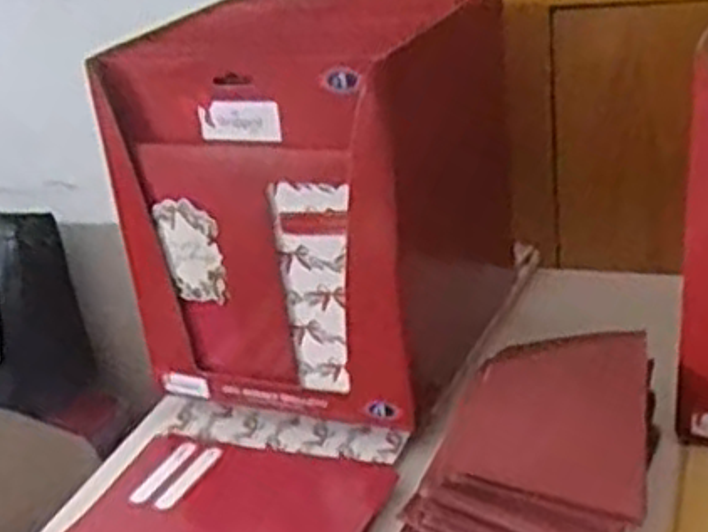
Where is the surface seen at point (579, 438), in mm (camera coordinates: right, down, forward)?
(120, 92, 555)

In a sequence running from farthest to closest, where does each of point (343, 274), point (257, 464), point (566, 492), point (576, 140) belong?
1. point (576, 140)
2. point (257, 464)
3. point (343, 274)
4. point (566, 492)

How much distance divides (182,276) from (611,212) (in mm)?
396

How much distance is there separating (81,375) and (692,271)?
0.688m

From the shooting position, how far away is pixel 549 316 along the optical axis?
84.1 centimetres

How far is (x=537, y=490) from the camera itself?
523 mm

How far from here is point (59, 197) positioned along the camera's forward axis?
3.576 ft

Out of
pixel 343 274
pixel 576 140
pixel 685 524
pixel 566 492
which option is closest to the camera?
pixel 566 492

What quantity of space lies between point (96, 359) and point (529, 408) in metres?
0.638

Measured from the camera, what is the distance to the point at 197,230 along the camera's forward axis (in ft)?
2.177

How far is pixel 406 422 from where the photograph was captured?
0.664 metres

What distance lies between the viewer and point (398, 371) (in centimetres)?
65.2

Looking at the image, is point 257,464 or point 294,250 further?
point 257,464

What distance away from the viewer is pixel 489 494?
52.2 cm

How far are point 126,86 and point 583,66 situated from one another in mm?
386

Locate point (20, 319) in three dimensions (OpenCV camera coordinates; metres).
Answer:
(-0.343, 0.055, 1.062)

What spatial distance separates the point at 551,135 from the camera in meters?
0.879

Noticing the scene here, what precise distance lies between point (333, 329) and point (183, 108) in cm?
16.6

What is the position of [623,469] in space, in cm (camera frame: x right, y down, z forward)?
(14.0, 10.6, 54.3)

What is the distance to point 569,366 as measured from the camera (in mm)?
620

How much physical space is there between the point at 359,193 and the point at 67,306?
0.577 metres

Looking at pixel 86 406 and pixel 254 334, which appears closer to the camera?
pixel 254 334

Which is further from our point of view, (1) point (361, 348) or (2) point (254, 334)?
(2) point (254, 334)
